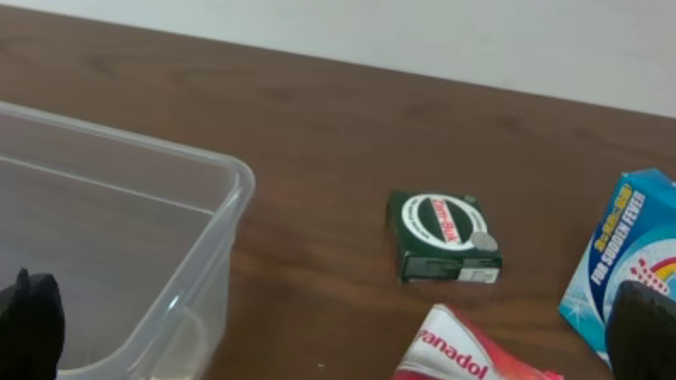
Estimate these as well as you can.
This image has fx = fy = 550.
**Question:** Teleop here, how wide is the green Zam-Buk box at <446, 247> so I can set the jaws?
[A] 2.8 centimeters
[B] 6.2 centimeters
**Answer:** B

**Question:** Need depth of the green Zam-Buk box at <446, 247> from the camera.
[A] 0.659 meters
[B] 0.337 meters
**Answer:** B

